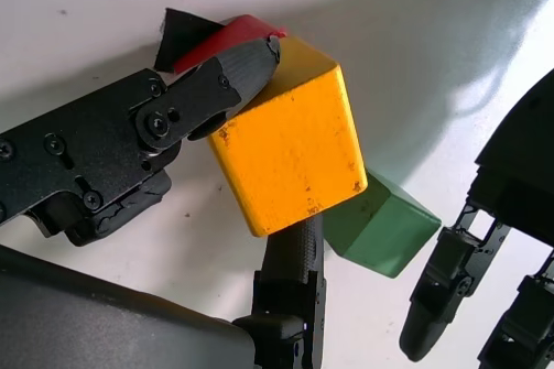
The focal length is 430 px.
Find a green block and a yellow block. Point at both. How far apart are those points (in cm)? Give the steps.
Green block: pixel (379, 228), depth ≈ 23.8 cm
Yellow block: pixel (286, 127), depth ≈ 12.8 cm
Difference in the image plane ≈ 7.5 cm
Depth difference = 23.8 − 12.8 = 11.0 cm
Straight-line distance = √(difference in the image plane² + depth difference²) = √(7.5² + 11.0²) = 13.3 cm
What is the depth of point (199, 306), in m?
0.299
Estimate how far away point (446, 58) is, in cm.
24.2
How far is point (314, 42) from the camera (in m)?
0.221
